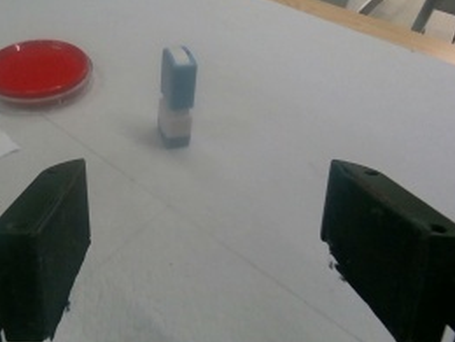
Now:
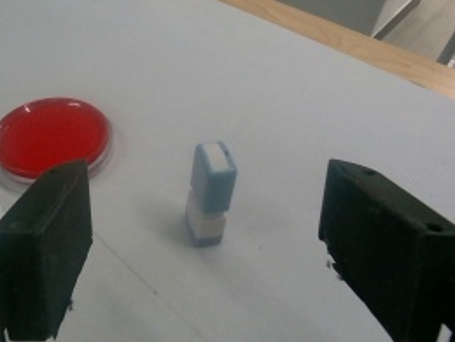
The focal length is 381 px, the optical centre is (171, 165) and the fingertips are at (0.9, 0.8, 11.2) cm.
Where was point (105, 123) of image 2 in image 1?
[87, 60]
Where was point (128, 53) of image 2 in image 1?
[107, 9]
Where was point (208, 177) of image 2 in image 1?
[172, 71]
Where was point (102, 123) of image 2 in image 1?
[83, 60]
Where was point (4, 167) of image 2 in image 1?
out of view
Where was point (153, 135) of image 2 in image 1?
[129, 71]
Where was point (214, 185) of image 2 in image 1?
[178, 79]
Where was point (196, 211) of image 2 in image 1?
[165, 111]
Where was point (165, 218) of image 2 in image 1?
[140, 128]
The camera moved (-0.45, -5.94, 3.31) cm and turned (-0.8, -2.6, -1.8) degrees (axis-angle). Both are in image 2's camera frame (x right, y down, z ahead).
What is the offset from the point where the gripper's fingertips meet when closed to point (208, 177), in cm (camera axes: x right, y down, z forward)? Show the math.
Same point in image 1: (172, 71)
Lens distortion: small
With the camera's turn undone = (172, 71) rotated by (0.8, 2.6, 1.8) degrees = (192, 66)
Shift in y = 66 - 177 = -111 px
Pixels from centre = 66 - 165 = -99 px
Depth = (focal length * move down - pixels from centre * move ahead) / shift = (381 * (-5.94) - (-99) * 3.31) / (-111) = (-2263.14 - (-327.69)) / (-111) = -1935.45 / (-111) = 17.4 cm
Right of the camera = (x - centre x) * depth / focal length = (208 - 171) * 17.4 / 381 = 1.7 cm
Down from the camera = (y - centre y) * depth / focal length = (177 - 165) * 17.4 / 381 = 0.5 cm
Offset = (right, down, depth) - fingertips = (1.7, 0.5, 17.4) - (0.9, 0.8, 11.2) = (0.8, -0.3, 6.2) cm
Between the fingers? no
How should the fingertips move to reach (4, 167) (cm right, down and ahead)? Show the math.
Same point in image 1: out of view, so can't triangulate
Estimated depth: about 23.0 cm
Right of the camera = (x - centre x) * depth / focal length = (4 - 171) * 23.0 / 381 = -10.1 cm
Down from the camera = (y - centre y) * depth / focal length = (167 - 165) * 23.0 / 381 = 0.1 cm
Offset = (right, down, depth) - fingertips = (-10.1, 0.1, 23.0) - (0.9, 0.8, 11.2) = (-11.0, -0.7, 11.8) cm
Between the fingers? no
